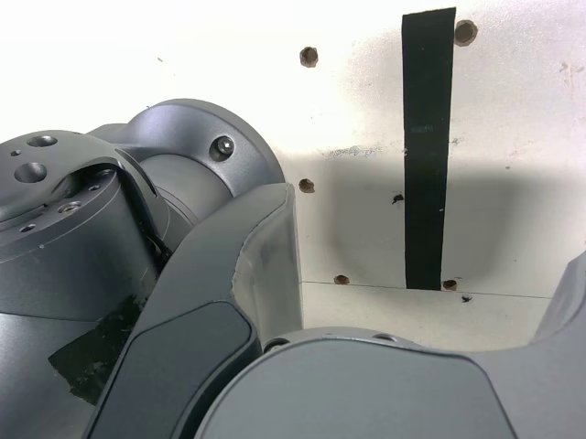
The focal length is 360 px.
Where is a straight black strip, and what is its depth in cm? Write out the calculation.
Position in the image: (427, 147)
Edge pixels: (404, 149), (448, 149)
Span in pixels = 448 - 404 = 44 px
True span ≈ 2.0 cm
Distance = focal length × true span / span in pixels = 360 × 2.0 / 44 = 16.4 cm
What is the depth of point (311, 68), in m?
0.164
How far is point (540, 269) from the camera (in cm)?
18.9
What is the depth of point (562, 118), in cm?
14.8
